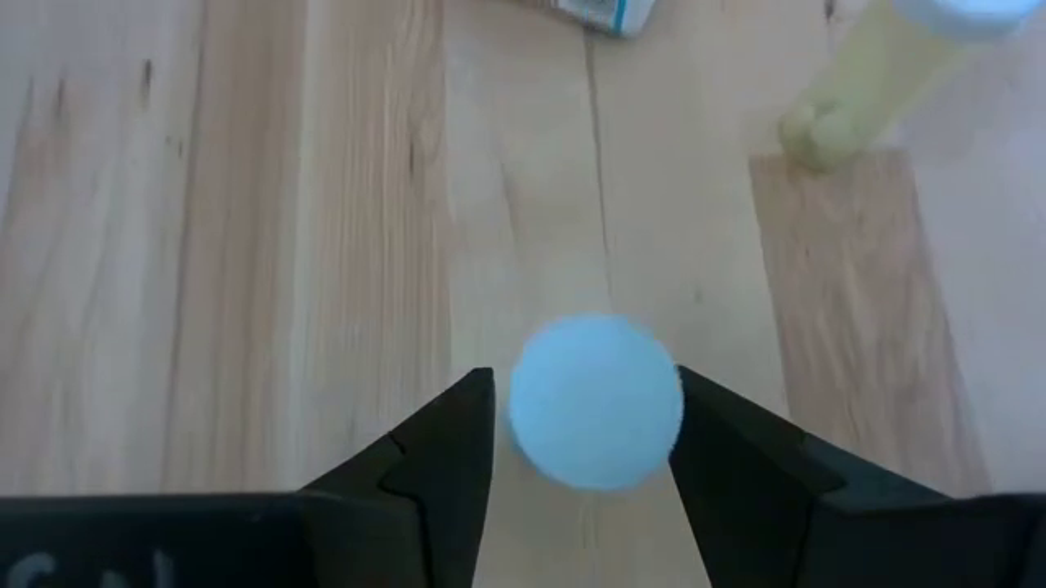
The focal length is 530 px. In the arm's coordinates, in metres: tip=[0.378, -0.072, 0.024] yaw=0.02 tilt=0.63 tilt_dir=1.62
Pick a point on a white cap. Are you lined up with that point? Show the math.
White cap: pixel (968, 26)
Going straight down, the gripper lands at: (577, 392)
Offset right in the image ≈ 0.070 m
Offset up in the image ≈ 0.062 m
Image right, in the arm's axes = (cos(yaw), sin(yaw)) = (cos(0.02), sin(0.02)) = (1.000, 0.020)
Image up, in the arm's axes = (-sin(yaw), cos(yaw)) = (-0.020, 1.000)
Move = offset right × image right + offset up × image up = 0.070 × (1.000, 0.020) + 0.062 × (-0.020, 1.000) = (0.069, 0.063) m
Target = tip + move = (0.378, -0.072) + (0.069, 0.063) = (0.447, -0.009) m
Length of the move = √(0.069² + 0.063²) = 0.093 m
Lined up (within 0.02 m)? 0.093 ≥ 0.02, so no
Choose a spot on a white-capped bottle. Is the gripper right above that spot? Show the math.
White-capped bottle: pixel (909, 40)
Going straight down, the gripper lands at: (577, 392)
Offset right in the image ≈ 0.067 m
Offset up in the image ≈ 0.068 m
Image right, in the arm's axes = (cos(yaw), sin(yaw)) = (cos(0.02), sin(0.02)) = (1.000, 0.020)
Image up, in the arm's axes = (-sin(yaw), cos(yaw)) = (-0.020, 1.000)
Move = offset right × image right + offset up × image up = 0.067 × (1.000, 0.020) + 0.068 × (-0.020, 1.000) = (0.066, 0.069) m
Target = tip + move = (0.378, -0.072) + (0.066, 0.069) = (0.444, -0.003) m
Length of the move = √(0.066² + 0.069²) = 0.095 m
Lined up (within 0.02 m)? 0.095 ≥ 0.02, so no
